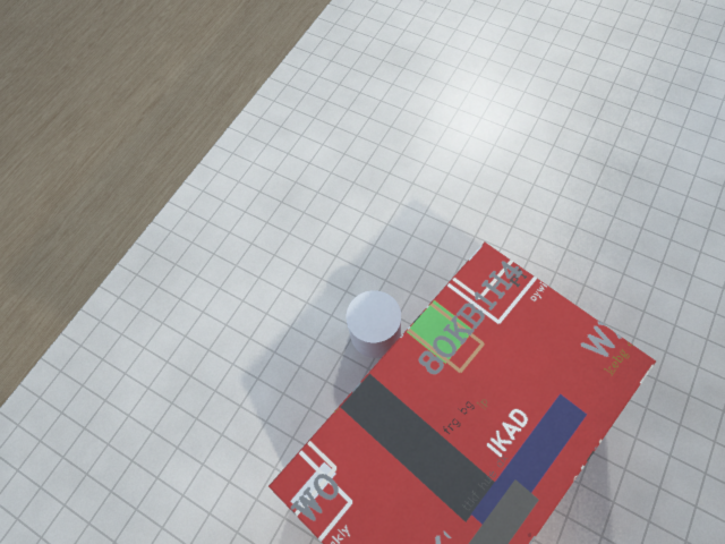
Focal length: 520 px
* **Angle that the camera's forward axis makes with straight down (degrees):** 25
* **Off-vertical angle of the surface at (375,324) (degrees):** 90
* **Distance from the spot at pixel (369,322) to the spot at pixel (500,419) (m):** 0.09
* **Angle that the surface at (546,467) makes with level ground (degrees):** 0
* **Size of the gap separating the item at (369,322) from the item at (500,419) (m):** 0.01
